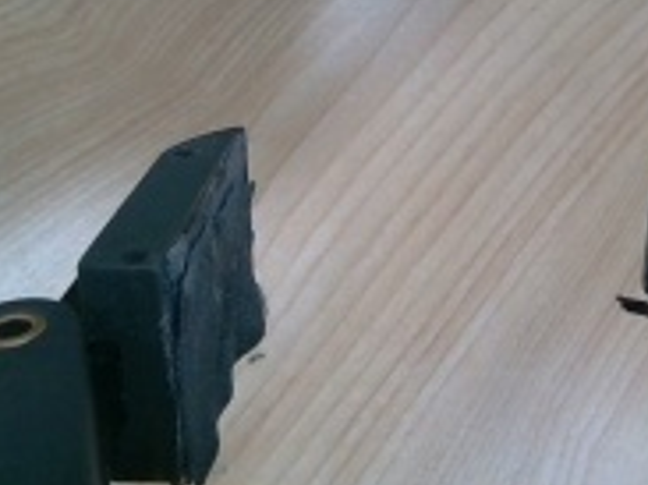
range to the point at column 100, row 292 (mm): 74
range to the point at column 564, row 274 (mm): 205
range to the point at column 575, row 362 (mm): 199
